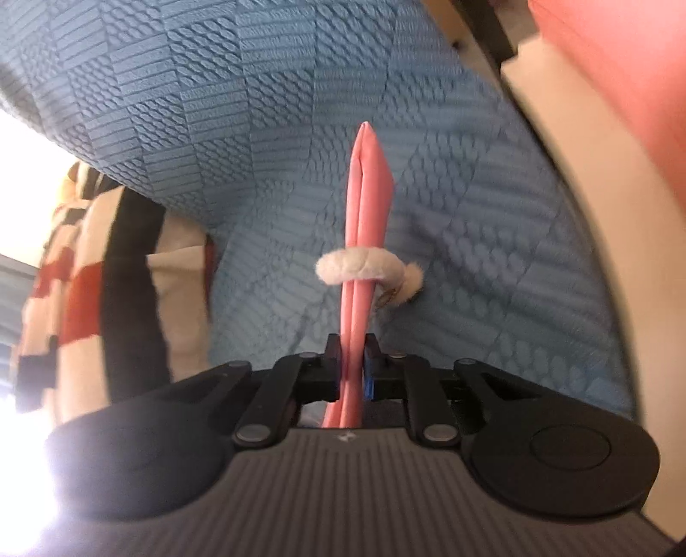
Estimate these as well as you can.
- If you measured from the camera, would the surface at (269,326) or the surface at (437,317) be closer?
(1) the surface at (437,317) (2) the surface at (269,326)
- (1) the surface at (437,317)
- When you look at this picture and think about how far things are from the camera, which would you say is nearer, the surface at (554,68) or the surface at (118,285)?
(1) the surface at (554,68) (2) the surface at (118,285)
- (1) the surface at (554,68)
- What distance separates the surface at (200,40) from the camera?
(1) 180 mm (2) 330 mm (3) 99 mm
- (1) 180 mm
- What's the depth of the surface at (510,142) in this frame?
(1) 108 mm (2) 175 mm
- (2) 175 mm
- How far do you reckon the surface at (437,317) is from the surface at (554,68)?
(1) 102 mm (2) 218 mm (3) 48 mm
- (2) 218 mm
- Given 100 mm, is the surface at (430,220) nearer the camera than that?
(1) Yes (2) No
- (2) No
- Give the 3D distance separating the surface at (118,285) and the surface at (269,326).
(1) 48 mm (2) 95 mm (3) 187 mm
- (3) 187 mm
